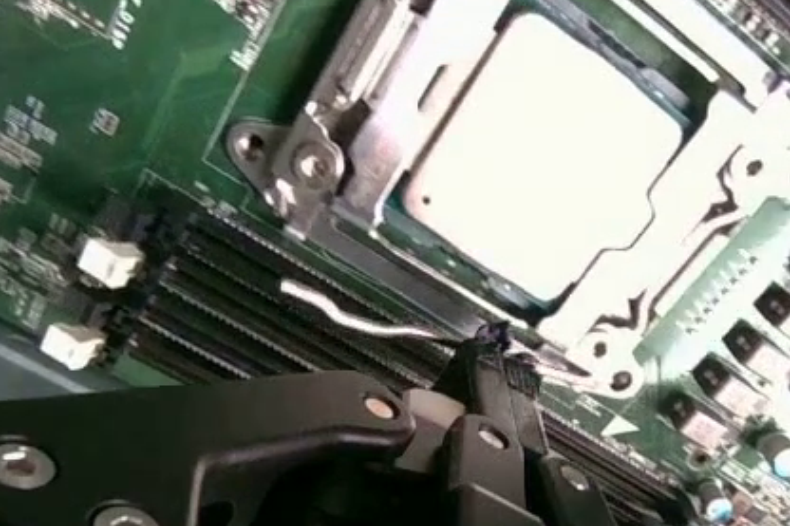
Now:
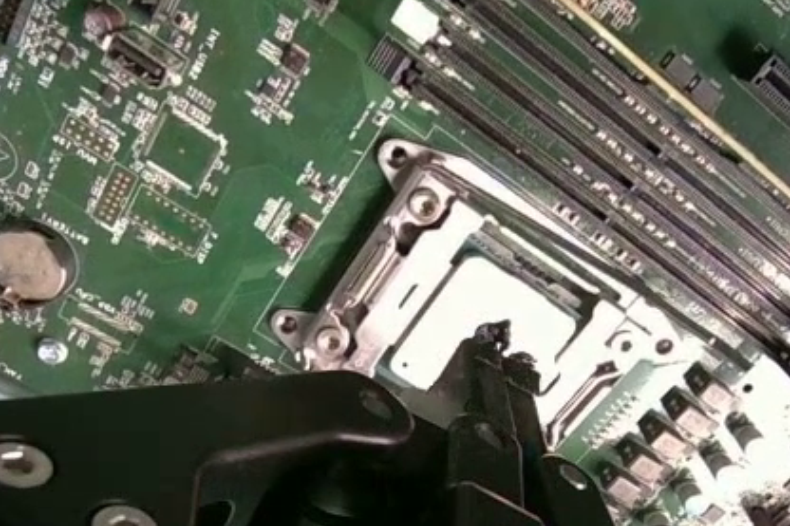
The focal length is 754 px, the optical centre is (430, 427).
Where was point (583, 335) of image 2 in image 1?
[691, 151]
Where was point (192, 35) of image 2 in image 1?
out of view
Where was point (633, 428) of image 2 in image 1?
[747, 310]
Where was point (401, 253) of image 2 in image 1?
[418, 12]
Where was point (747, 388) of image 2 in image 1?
out of view
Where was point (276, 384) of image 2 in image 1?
on the gripper
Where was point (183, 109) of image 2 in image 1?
out of view
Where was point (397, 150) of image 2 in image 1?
out of view
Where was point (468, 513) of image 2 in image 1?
on the gripper
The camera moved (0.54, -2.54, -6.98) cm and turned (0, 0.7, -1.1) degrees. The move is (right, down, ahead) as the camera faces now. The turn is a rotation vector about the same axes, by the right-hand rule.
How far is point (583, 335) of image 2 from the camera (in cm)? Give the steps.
In image 1: (691, 151)
Lens distortion: small
With the camera's turn undone = (691, 151) rotated by (0, -0.7, 1.1) degrees = (686, 157)
Shift in y = 157 - 335 = -178 px
Pixels from centre = 157 - 427 = -270 px
Depth = (focal length * move down - pixels from centre * move ahead) / shift = (754 * (-2.54) - (-270) * (-6.98)) / (-178) = (-1915.16 - 1884.6) / (-178) = -3799.76 / (-178) = 21.3 cm
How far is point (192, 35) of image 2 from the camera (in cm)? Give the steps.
In image 1: out of view, so can't triangulate
Depth ~ 17.6 cm
